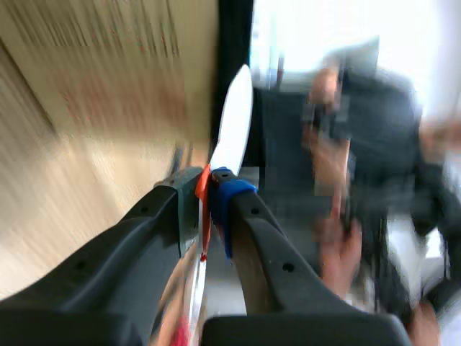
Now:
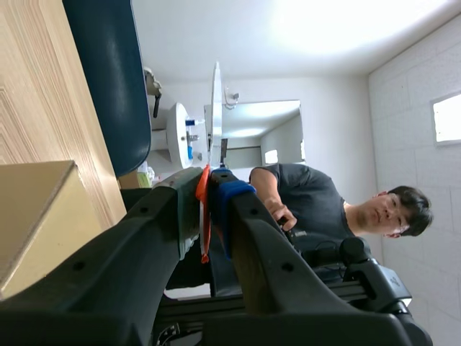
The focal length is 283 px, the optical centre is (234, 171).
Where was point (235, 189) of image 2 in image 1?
on the gripper
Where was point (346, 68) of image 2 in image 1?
out of view
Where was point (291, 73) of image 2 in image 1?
out of view
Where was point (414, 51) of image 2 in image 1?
out of view
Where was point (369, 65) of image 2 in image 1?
out of view
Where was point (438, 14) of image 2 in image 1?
out of view
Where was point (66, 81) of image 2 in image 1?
out of view
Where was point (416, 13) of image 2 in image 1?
out of view
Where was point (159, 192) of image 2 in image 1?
on the gripper
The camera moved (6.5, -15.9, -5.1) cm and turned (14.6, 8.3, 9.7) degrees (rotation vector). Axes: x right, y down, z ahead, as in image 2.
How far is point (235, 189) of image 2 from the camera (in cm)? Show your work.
Match in image 1: it moves with the camera, so can't triangulate
Depth by eye ≈ 10.0 cm
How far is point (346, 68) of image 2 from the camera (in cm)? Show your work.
Match in image 1: out of view, so can't triangulate
Depth by eye ≈ 258.7 cm
